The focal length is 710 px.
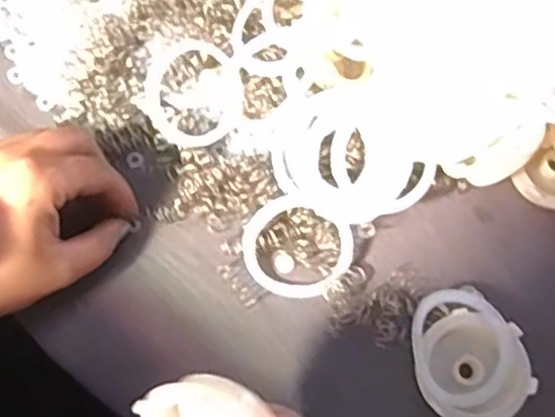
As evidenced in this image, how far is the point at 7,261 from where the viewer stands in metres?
0.30

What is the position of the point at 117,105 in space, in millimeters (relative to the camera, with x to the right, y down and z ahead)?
(-86, -55, 384)

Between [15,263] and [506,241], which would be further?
[506,241]

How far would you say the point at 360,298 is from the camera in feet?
1.20

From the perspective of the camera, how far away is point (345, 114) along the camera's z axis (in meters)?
0.35

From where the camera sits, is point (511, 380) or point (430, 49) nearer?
point (511, 380)

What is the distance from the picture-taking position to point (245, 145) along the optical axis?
1.281 ft

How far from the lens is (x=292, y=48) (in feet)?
1.23

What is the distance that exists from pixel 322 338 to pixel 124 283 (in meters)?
0.10

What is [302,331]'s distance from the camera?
0.35 metres

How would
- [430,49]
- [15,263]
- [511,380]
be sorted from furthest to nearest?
1. [430,49]
2. [511,380]
3. [15,263]

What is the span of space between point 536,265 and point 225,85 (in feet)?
0.62

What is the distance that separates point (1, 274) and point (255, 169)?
138mm

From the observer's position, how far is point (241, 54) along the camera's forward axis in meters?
0.38

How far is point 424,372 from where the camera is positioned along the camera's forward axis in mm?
346

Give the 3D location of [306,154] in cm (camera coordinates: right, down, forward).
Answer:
(1.4, -2.6, 36.0)

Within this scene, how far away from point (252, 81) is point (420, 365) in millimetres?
166

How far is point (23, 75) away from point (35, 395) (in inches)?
9.20

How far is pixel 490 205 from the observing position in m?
0.39

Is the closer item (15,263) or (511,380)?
(15,263)

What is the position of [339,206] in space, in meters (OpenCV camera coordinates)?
(0.030, 0.000, 0.358)

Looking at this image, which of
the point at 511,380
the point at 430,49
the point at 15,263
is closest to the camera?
the point at 15,263
